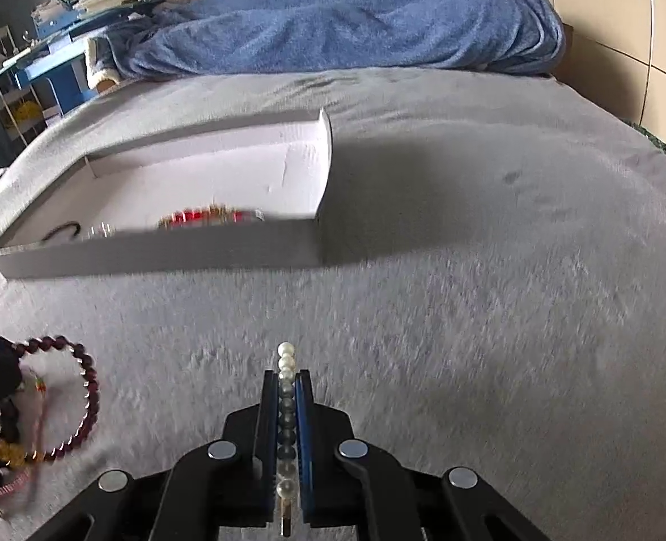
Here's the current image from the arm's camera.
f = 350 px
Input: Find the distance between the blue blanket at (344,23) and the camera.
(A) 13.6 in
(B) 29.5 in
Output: B
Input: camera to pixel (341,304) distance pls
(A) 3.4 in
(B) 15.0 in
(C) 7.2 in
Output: C
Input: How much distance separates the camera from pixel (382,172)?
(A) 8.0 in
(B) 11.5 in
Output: B
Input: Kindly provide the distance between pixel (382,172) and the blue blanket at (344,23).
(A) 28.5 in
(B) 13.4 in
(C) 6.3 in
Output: A
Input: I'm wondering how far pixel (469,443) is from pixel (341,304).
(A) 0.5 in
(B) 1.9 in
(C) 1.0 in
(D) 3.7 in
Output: D
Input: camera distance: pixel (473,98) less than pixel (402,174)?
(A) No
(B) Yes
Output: A
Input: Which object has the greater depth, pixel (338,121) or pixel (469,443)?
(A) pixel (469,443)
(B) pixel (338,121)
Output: B
